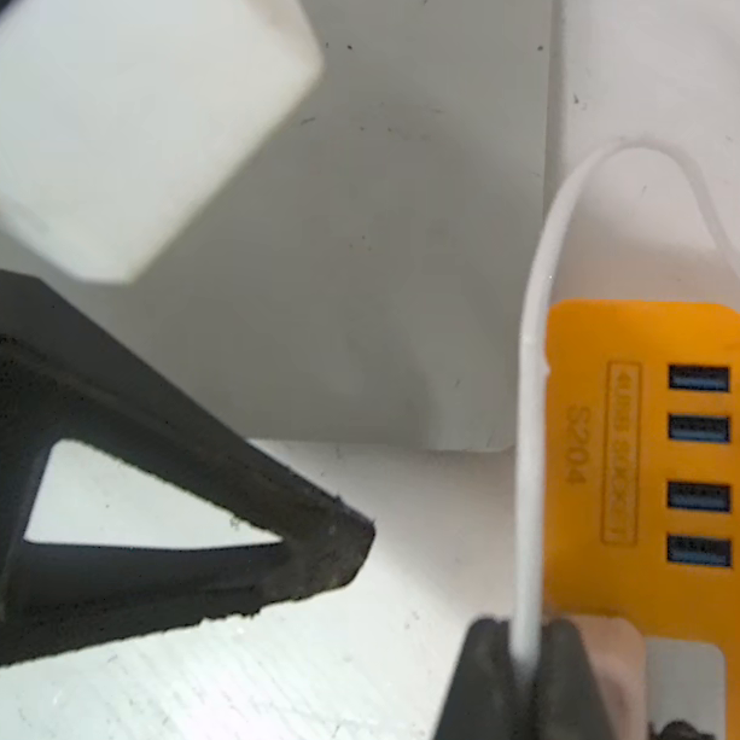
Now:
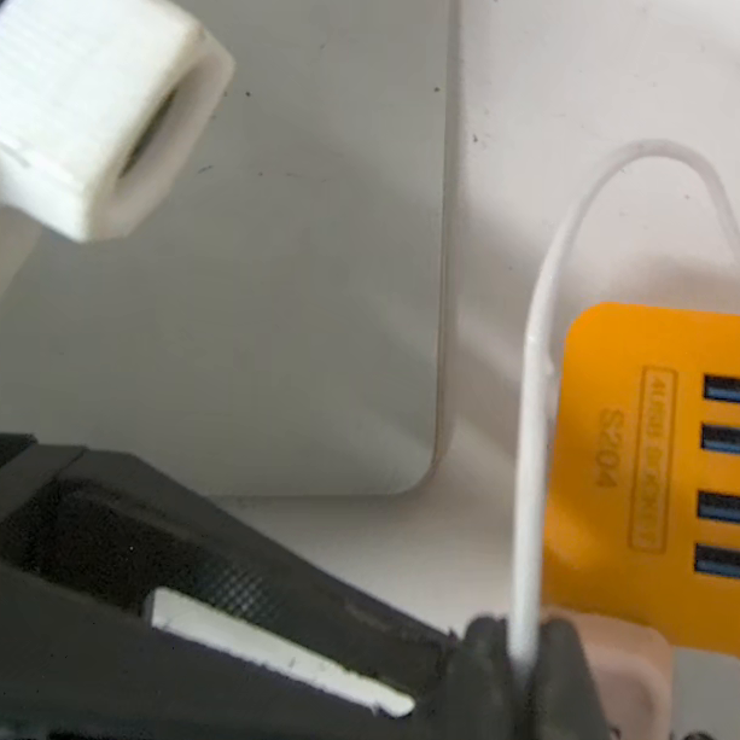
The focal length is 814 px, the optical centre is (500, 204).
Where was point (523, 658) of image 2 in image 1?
on the gripper
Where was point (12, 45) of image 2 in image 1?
moved
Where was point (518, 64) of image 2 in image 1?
[621, 25]
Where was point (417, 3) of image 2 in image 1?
out of view
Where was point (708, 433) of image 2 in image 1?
moved
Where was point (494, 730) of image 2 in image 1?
on the gripper
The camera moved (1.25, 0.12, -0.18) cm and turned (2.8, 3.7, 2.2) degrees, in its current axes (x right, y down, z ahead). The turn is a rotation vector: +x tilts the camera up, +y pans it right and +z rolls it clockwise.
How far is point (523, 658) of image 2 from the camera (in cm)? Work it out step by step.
In image 1: it moves with the camera, so can't triangulate
Estimated depth ≈ 8.9 cm
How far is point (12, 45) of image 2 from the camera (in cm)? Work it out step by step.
In image 1: it moved, so can't triangulate
Estimated depth ≈ 9.8 cm
